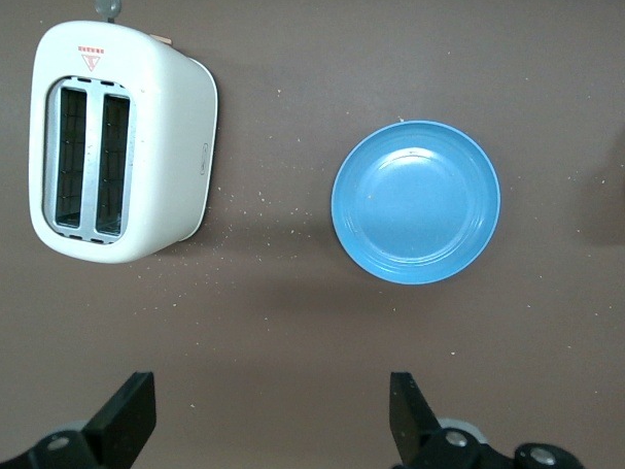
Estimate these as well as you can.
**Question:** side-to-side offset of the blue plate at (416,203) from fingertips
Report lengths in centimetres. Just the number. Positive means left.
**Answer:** -15.6

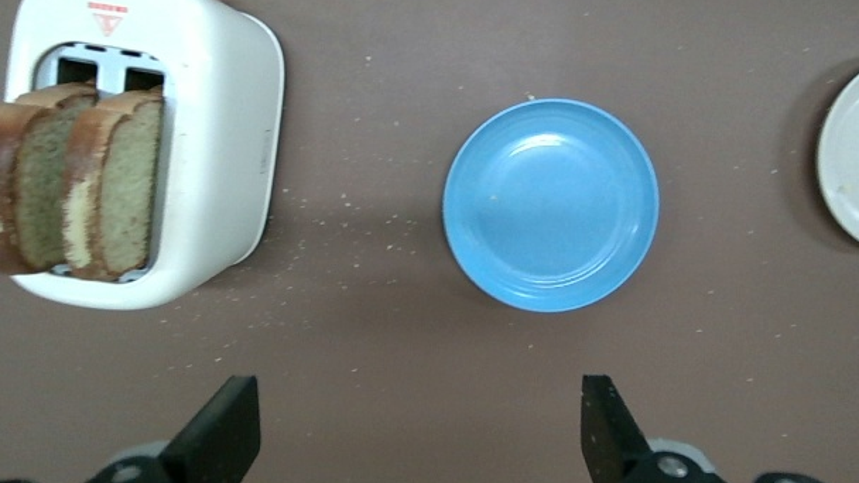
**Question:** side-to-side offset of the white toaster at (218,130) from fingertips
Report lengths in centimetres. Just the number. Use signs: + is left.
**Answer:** 14.8

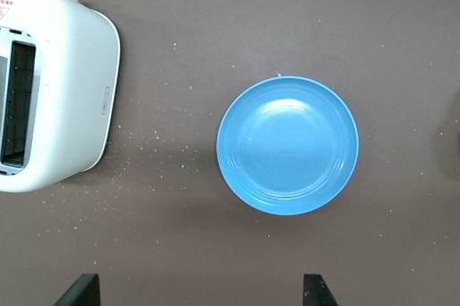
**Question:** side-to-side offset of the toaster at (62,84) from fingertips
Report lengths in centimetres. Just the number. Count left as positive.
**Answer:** 15.6

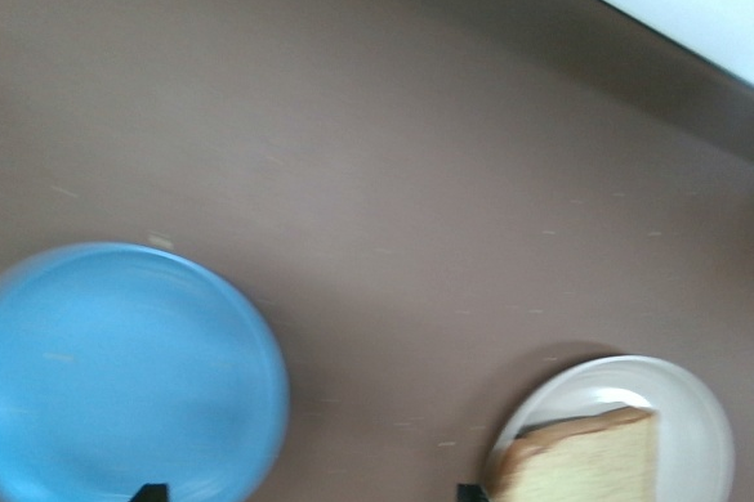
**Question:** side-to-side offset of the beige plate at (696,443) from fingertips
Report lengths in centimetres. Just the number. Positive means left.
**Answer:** -29.6

